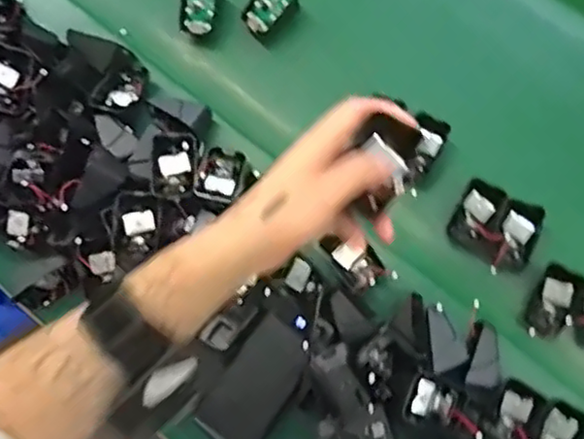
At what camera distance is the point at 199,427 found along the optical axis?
2.109ft

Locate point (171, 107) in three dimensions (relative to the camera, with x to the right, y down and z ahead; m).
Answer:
(-0.127, -0.122, 0.735)

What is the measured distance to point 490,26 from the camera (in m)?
0.69

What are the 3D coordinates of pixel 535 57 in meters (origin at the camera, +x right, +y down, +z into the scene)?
(0.278, -0.184, 0.687)

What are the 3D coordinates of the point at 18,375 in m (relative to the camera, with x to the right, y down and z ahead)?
(-0.155, 0.092, 0.398)

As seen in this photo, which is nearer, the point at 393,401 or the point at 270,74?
the point at 393,401

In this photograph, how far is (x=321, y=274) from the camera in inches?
25.33

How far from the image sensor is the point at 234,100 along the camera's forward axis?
2.521ft

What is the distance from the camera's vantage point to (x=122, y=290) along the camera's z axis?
1.323 feet

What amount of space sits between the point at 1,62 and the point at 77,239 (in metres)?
0.22

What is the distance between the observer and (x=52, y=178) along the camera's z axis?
0.72 meters

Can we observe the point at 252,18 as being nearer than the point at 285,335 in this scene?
No

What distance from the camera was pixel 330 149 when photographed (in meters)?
0.41

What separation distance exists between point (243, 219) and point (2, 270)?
47.2cm

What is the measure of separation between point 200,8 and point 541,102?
0.42 meters

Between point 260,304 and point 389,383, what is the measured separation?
15.4cm

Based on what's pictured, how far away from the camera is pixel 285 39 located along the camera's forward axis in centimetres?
79.2

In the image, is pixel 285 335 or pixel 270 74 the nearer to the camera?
pixel 285 335

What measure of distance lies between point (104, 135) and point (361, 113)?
0.41 metres

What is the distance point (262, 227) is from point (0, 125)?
1.539 ft

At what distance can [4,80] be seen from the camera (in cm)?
76.4
